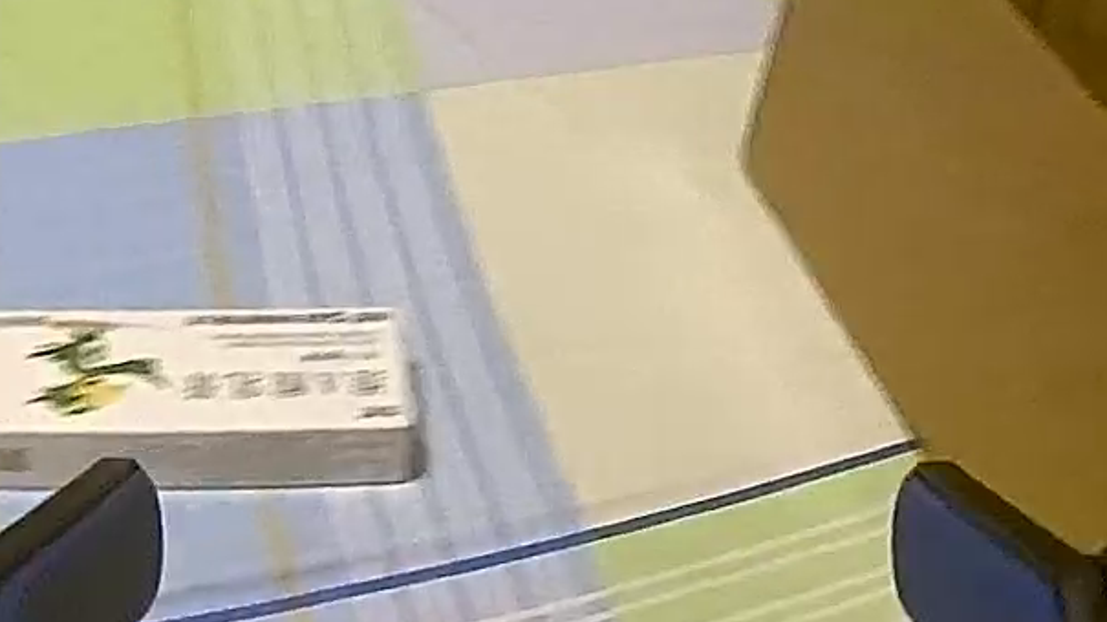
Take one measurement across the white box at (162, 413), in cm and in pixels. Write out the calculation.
Physical size ≈ 4.4 cm
Endpoints: (161, 311), (163, 486)
Apparent size = √((163 - 161)² + (486 - 311)²) = 175 px
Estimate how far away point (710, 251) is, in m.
0.42
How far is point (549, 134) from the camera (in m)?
0.45
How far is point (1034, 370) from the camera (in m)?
0.31
